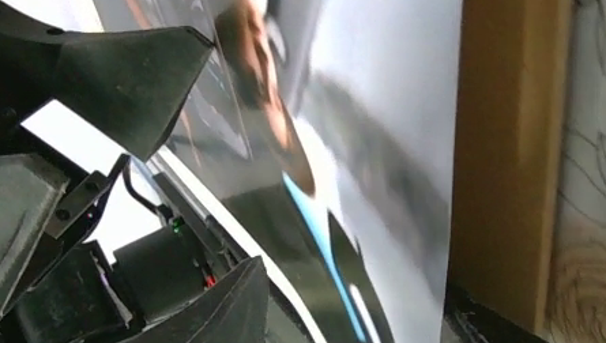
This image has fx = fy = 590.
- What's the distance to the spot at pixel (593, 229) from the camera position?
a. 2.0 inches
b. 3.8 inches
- b
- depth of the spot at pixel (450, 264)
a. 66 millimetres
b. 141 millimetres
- b
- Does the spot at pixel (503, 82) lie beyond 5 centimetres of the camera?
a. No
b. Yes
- b
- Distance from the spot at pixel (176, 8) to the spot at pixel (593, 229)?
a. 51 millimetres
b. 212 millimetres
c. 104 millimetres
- b
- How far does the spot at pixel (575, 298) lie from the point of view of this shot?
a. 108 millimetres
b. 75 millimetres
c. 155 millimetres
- a
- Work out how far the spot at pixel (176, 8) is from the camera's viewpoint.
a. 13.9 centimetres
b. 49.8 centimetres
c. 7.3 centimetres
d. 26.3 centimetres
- d
